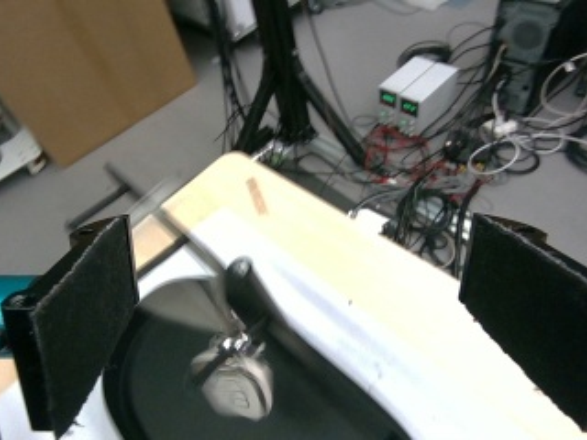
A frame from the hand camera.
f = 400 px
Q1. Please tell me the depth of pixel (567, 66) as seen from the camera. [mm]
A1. Depth: 1205 millimetres.

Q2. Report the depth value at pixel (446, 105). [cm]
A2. The camera is 137.9 centimetres from pixel (446, 105).

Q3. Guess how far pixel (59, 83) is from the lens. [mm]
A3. I'd estimate 1452 millimetres.

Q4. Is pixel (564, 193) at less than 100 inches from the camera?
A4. Yes.

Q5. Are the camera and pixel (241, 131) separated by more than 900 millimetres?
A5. Yes.

